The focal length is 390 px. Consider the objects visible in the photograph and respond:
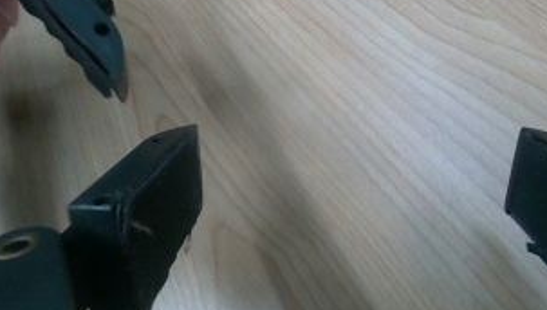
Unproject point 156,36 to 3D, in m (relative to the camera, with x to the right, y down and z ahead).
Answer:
(-0.057, -0.059, 0.197)

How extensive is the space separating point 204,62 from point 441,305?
13.5 centimetres

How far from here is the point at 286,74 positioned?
0.160 meters

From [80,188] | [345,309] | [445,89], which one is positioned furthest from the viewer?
[80,188]

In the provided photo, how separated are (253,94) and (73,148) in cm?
8.0

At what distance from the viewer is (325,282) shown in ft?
0.382

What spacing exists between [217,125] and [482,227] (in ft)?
0.332

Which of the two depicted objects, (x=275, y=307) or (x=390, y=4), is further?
(x=390, y=4)

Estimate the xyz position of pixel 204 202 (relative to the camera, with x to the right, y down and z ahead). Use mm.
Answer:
(-23, 17, 141)

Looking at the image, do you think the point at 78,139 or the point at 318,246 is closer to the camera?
the point at 318,246

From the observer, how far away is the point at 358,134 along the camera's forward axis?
13.7cm

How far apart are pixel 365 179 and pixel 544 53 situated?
81 mm

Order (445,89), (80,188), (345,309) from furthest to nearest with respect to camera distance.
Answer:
1. (80,188)
2. (445,89)
3. (345,309)

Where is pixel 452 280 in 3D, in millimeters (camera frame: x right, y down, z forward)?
(50, 35, 106)

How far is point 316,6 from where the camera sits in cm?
17.6

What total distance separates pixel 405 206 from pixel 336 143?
33 mm

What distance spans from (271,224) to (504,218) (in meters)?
0.071

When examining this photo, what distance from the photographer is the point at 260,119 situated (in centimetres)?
15.3

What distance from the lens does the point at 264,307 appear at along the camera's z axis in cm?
11.8

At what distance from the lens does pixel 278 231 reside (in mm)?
128

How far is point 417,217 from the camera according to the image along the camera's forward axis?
0.117 metres

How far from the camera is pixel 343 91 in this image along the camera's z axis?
148 mm
